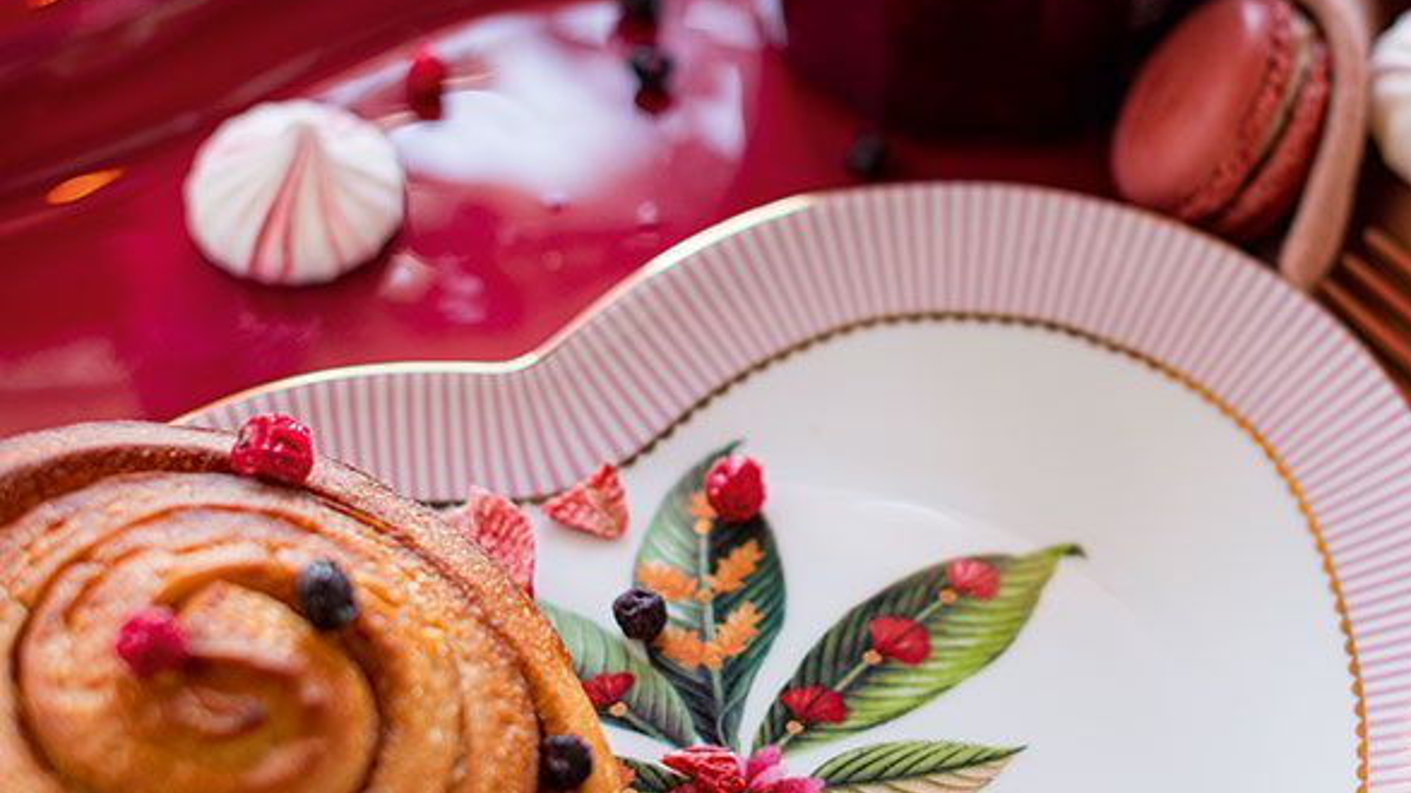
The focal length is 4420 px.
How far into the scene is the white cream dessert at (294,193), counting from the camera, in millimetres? 644 millimetres
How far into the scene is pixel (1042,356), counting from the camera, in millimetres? 639 millimetres
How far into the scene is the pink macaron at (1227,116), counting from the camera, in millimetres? 644 millimetres
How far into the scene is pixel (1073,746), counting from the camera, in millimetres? 601 millimetres
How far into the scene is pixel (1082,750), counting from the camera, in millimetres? 601 millimetres
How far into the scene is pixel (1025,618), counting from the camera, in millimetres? 616 millimetres
